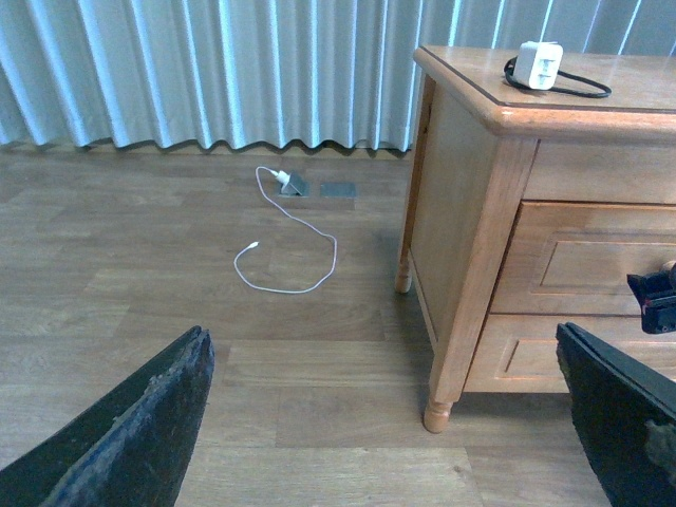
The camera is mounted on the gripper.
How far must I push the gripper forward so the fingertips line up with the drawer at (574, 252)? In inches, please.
Roughly 12.9 inches ahead of the tips.
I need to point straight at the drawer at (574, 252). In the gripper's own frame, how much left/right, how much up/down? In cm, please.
Shift 25.4 centimeters right and 16.0 centimeters down.
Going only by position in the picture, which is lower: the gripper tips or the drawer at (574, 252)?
The gripper tips are lower in the picture.
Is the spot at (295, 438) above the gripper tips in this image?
No.
